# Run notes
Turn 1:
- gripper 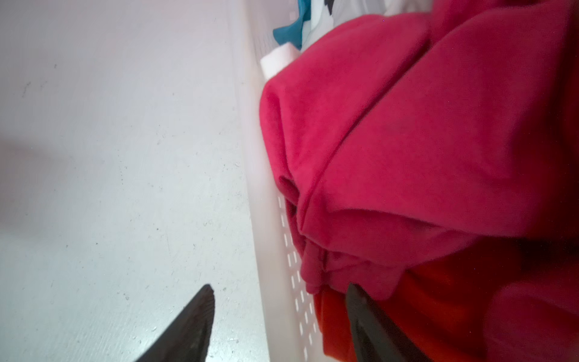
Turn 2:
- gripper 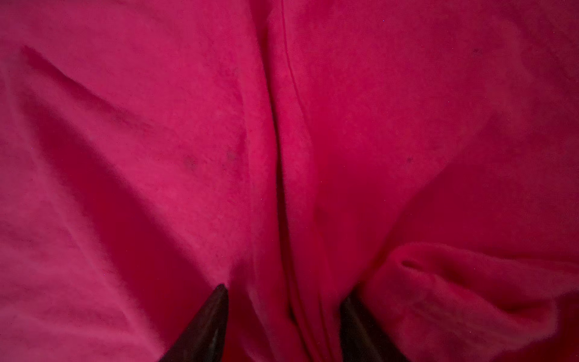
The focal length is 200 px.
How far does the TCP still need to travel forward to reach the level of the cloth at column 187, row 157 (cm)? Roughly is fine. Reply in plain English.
In the pointing direction, the distance still to close between the jaws and the cloth at column 187, row 157 is 3 centimeters.
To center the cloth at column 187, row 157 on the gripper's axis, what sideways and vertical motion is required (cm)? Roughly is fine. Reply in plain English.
For a straight-on approach to the cloth at column 187, row 157, shift the end effector 4 centimeters to the left and 5 centimeters up.
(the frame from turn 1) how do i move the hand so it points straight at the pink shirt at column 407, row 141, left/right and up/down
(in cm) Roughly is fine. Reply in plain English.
You point straight at the pink shirt at column 407, row 141 after moving 6 centimeters to the right and 6 centimeters up.
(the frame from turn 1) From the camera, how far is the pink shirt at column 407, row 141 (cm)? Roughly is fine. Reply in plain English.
From the lens, the pink shirt at column 407, row 141 is about 9 centimeters away.
